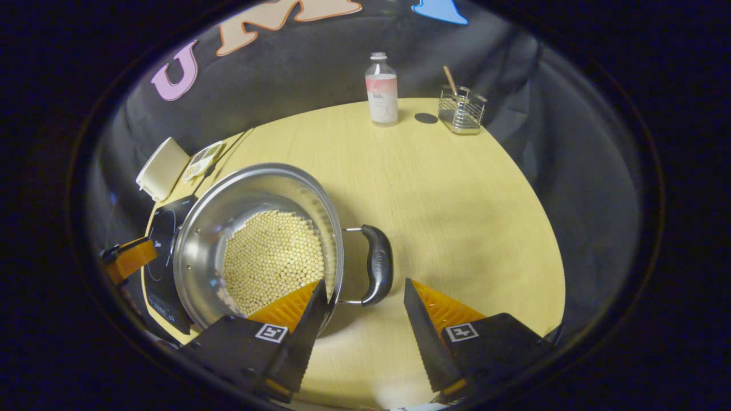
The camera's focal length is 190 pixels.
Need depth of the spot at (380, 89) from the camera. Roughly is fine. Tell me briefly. I'd estimate 276 mm.
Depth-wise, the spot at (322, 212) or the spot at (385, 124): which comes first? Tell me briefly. Should be the spot at (322, 212).
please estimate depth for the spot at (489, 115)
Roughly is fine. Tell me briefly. Its depth is about 468 mm.
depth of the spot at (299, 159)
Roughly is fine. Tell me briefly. 340 mm or so.
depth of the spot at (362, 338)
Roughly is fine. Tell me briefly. About 169 mm from the camera.
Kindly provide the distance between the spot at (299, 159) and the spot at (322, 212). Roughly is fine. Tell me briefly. Just about 206 mm.
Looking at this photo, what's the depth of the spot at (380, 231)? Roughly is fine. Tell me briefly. 173 mm, roughly.
